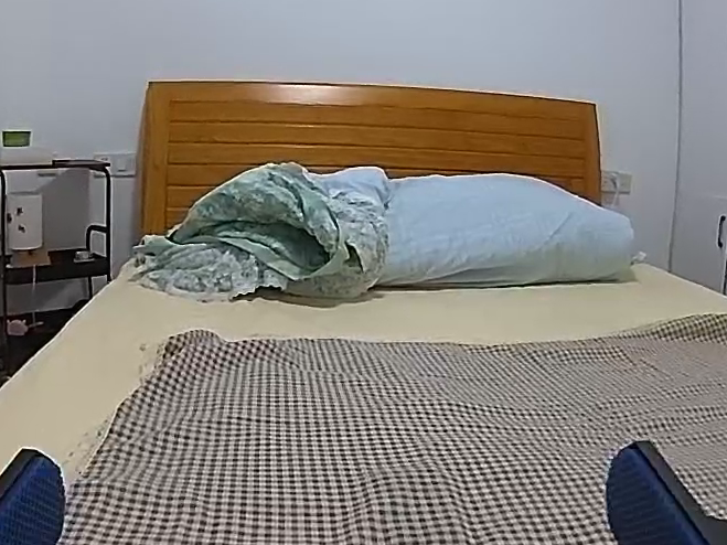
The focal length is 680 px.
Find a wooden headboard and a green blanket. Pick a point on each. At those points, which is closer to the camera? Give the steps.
Wooden headboard: at (207, 132), depth ≈ 228.1 cm
Green blanket: at (269, 227), depth ≈ 159.8 cm
Compare the depths: 159.8 < 228.1
Closer to the camera: green blanket
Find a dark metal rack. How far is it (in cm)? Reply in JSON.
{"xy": [18, 332], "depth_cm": 209.5}
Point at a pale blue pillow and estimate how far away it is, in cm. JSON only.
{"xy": [452, 227], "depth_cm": 183.8}
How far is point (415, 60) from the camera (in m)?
2.42
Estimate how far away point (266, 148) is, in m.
2.31
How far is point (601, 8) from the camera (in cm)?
249.0
